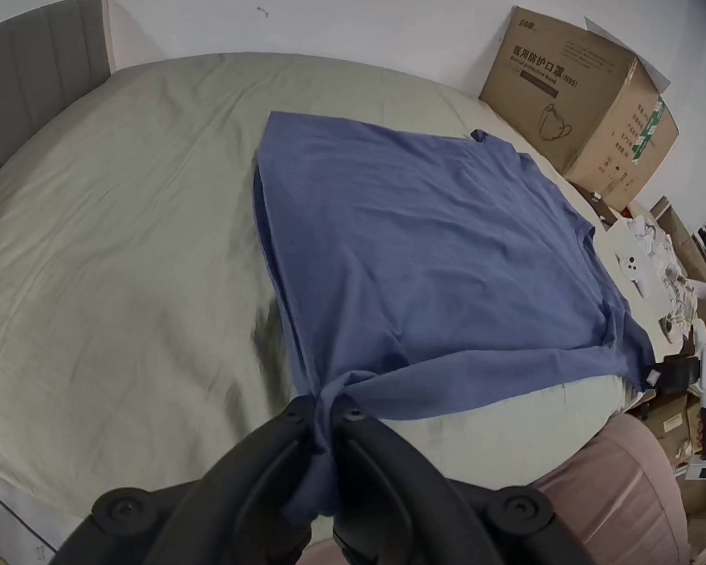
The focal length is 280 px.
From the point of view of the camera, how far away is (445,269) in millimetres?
263

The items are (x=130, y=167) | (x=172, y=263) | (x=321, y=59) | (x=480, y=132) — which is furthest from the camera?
(x=321, y=59)

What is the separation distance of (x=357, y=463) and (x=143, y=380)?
0.169 metres

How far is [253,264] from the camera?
0.726ft

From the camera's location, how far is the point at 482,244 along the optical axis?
11.98 inches

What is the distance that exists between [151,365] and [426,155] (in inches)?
17.11

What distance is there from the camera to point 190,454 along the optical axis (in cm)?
13.3

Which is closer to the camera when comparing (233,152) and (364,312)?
(364,312)

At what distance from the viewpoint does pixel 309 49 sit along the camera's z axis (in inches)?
29.77

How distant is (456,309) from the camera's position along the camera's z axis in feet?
0.794

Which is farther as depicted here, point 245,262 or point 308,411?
point 245,262

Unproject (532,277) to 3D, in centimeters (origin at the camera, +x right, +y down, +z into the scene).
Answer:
(22.6, -0.7, 30.4)

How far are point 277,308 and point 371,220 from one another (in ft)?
0.446

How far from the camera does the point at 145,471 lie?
0.116m

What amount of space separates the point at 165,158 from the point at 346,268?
0.933 feet

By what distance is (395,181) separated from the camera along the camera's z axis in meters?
0.333

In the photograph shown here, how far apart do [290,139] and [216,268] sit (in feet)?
0.735

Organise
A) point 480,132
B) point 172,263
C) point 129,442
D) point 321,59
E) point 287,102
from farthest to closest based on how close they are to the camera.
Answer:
1. point 321,59
2. point 480,132
3. point 287,102
4. point 172,263
5. point 129,442

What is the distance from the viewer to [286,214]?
256 millimetres

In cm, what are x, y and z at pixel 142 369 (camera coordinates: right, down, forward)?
(-14.9, 6.4, 15.2)

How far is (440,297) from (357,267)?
0.081 m

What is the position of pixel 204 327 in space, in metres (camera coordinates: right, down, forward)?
(-0.109, 0.034, 0.183)

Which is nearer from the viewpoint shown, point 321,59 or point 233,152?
point 233,152
